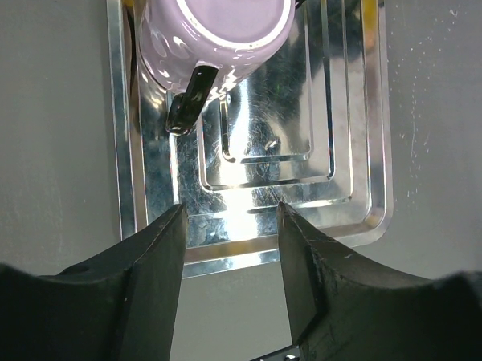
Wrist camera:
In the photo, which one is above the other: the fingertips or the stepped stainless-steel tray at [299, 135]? The stepped stainless-steel tray at [299, 135].
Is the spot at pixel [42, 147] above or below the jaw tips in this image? Above.
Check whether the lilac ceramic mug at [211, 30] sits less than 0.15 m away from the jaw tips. Yes.
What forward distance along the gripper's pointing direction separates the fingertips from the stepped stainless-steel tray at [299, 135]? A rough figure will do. Approx. 0.13 m.
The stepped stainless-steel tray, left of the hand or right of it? Right.
